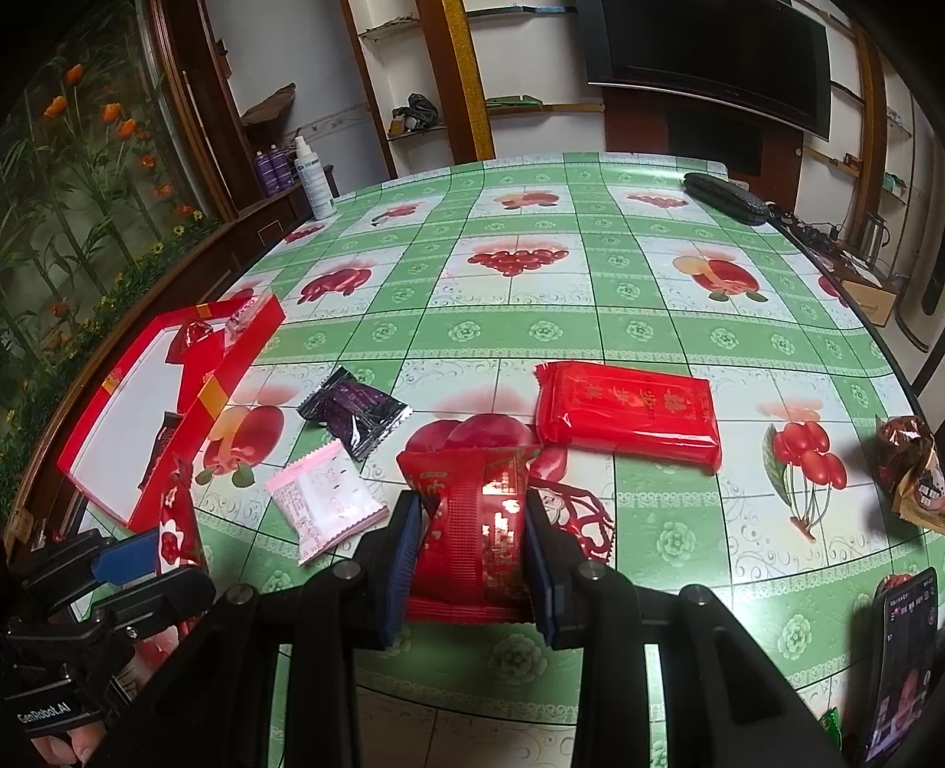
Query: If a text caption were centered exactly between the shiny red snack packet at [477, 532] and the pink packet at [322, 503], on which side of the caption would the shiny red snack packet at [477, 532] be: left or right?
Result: right
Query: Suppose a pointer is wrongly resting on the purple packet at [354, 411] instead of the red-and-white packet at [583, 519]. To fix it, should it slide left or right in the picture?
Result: right
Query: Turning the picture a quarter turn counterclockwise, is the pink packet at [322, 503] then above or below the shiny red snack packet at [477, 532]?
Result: below
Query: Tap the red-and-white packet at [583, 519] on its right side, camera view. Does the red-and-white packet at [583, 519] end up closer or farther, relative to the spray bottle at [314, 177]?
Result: closer
